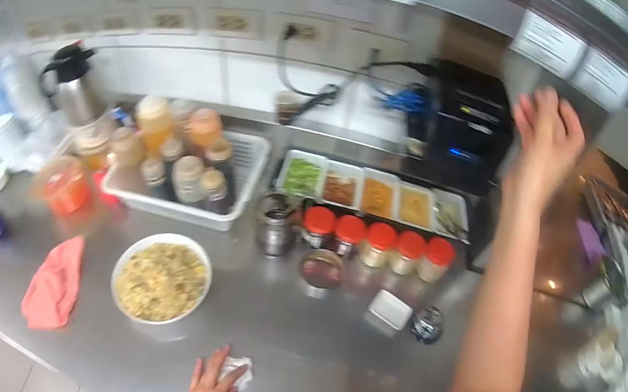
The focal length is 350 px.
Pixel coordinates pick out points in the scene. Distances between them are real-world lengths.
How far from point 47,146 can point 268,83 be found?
2.197 ft

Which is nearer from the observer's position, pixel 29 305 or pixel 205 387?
pixel 205 387

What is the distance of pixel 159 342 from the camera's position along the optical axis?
25.30 inches

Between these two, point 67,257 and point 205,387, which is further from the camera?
point 67,257

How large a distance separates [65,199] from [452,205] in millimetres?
1028

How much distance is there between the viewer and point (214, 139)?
2.328ft

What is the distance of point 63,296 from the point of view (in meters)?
0.59

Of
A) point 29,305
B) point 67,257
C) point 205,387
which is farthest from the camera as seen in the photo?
point 67,257

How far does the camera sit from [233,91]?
32.00 inches

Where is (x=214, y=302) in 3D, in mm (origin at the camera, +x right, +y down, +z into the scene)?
(-231, 248, 760)

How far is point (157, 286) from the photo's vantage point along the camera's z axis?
1.937 feet

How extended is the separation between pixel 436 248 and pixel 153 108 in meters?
0.72

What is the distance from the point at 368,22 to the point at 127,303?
0.72m

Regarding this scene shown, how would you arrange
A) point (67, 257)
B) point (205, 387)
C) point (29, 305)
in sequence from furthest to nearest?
point (67, 257), point (29, 305), point (205, 387)

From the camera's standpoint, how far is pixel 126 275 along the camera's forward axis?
23.59 inches

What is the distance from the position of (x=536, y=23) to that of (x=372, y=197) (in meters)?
0.60

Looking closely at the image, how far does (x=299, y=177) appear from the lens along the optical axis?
2.648 ft

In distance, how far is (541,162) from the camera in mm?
303

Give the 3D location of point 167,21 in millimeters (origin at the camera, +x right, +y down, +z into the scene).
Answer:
(-323, -428, 697)

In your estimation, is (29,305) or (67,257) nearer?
(29,305)

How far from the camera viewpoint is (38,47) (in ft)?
2.28

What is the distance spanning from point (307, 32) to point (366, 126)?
26.5 cm

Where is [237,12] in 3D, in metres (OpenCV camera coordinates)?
(-0.144, -0.397, 0.655)
